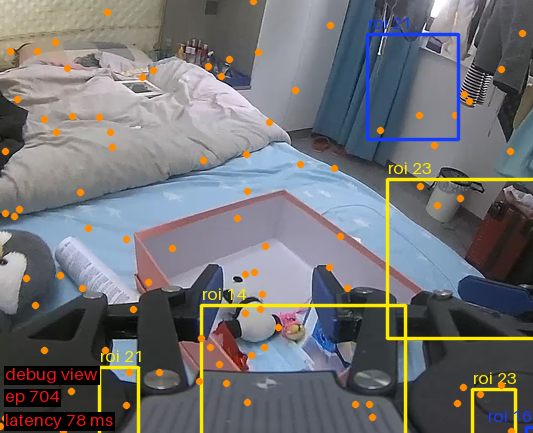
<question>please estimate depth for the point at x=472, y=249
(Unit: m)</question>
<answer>1.605 m</answer>
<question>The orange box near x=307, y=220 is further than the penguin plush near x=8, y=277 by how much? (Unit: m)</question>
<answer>0.251 m</answer>
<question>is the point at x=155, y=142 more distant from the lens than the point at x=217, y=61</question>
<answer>no</answer>
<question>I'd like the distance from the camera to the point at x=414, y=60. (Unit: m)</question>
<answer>1.975 m</answer>
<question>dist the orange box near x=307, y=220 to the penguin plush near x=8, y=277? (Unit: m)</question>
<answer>0.511 m</answer>
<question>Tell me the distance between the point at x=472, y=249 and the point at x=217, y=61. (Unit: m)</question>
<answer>1.760 m</answer>
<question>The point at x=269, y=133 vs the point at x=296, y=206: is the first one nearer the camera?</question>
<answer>no</answer>
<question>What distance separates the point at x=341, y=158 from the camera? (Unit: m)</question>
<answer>2.478 m</answer>
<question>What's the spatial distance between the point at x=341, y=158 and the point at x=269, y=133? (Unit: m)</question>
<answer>1.463 m</answer>
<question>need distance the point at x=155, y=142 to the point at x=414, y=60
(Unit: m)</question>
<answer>1.870 m</answer>
